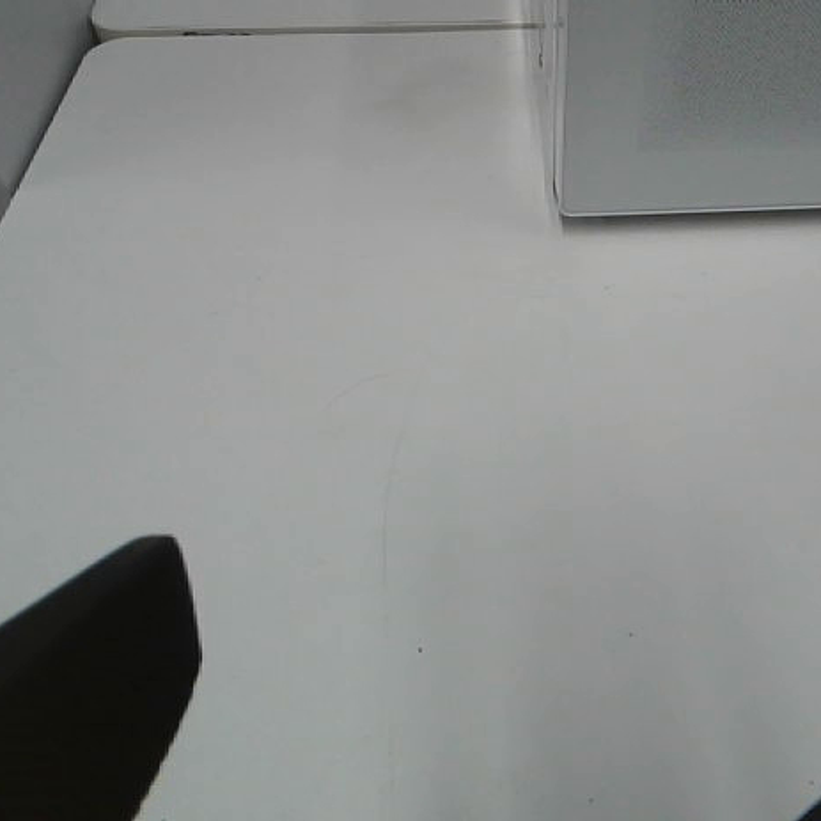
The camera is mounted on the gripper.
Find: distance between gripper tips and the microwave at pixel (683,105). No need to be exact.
roughly 16 in
